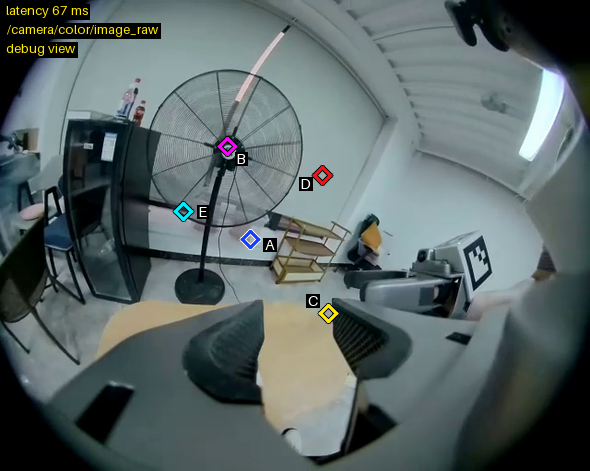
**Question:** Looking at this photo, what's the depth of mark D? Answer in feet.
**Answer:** 5.0 feet

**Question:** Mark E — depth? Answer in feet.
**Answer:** 2.0 feet

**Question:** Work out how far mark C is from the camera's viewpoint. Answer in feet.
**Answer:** 4.5 feet

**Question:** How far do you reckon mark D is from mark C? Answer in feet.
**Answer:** 5.1 feet

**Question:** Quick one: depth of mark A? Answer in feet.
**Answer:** 3.8 feet

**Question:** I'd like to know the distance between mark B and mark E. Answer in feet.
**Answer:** 1.3 feet

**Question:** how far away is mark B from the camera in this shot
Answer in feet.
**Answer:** 1.7 feet

